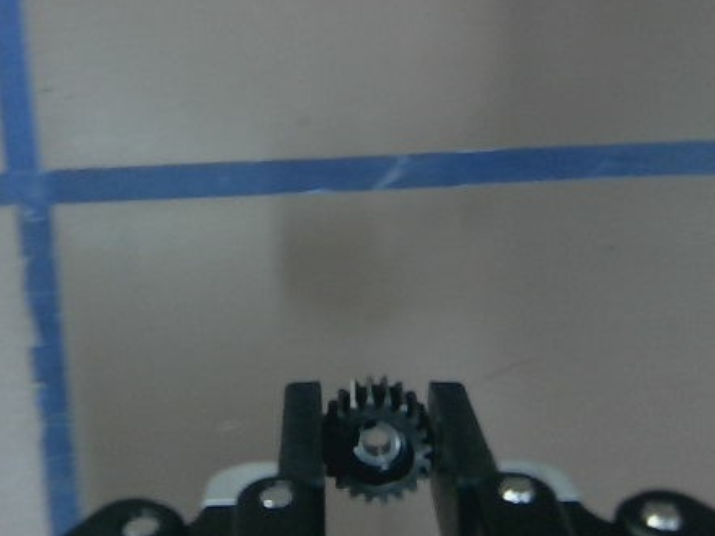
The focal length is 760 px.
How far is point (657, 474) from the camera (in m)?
0.229
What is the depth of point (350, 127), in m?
0.212
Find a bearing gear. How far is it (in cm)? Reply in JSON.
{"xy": [373, 424], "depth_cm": 14.2}
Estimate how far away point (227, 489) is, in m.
0.115
